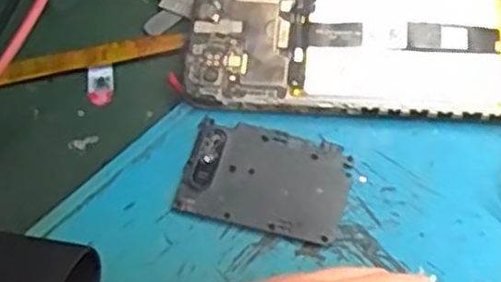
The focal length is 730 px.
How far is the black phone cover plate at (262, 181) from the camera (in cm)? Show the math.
Edges: (187, 161), (347, 200)
Real size ≈ 6.8 cm
Size in the image = sqrt((347 - 187)^2 + (200 - 161)^2) = 165 px
Distance = focal length * real size / size in the image = 730 * 6.8 / 165 = 30.1 cm
